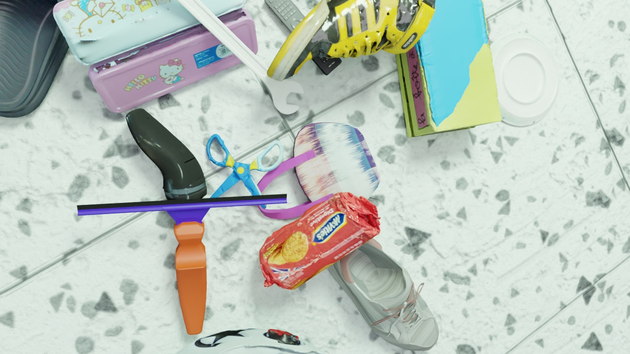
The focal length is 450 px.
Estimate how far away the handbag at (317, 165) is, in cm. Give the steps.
Opposite edges: (258, 182), (379, 182)
Real span parallel to the image plane ≈ 16.9 cm
Span in pixels = 379 - 258 = 121 px
Distance from the camera = focal length * real span / span in pixels = 450 * 16.9 / 121 = 62.9 cm
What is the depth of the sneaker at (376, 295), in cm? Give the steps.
Opposite edges: (355, 249), (429, 349)
Real span parallel to the image plane ≈ 17.8 cm
Span in pixels = sqrt((429 - 355)^2 + (349 - 249)^2) = 124 px
Distance from the camera = focal length * real span / span in pixels = 450 * 17.8 / 124 = 64.6 cm
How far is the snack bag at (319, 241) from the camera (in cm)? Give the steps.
Opposite edges: (264, 283), (377, 209)
Real span parallel to the image plane ≈ 17.9 cm
Span in pixels = sqrt((377 - 264)^2 + (283 - 209)^2) = 135 px
Distance from the camera = focal length * real span / span in pixels = 450 * 17.9 / 135 = 59.7 cm
